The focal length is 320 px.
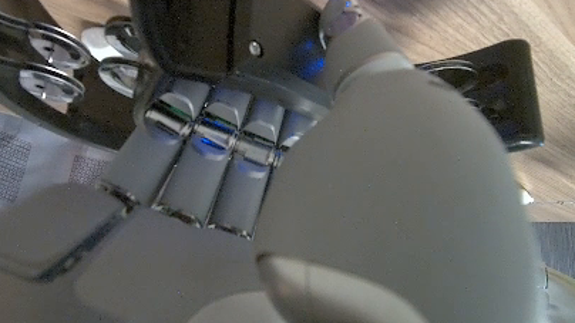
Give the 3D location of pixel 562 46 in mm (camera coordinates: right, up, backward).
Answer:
(173, 68, -219)

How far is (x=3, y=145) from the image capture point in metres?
0.500

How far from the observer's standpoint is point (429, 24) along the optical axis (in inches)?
8.21

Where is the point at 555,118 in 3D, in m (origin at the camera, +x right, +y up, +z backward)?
(0.242, 0.036, -0.316)

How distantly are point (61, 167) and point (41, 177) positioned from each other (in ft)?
0.114

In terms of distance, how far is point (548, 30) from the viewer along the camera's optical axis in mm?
207

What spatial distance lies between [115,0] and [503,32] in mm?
255

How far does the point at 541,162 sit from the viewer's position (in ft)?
1.411

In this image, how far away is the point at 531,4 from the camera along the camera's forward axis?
0.189m

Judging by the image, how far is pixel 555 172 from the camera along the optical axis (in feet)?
1.517

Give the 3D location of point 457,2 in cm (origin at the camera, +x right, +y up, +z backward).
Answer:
(9.5, 8.4, -19.0)

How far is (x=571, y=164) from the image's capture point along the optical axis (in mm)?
424

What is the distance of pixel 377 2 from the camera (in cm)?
19.4

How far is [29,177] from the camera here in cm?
51.8
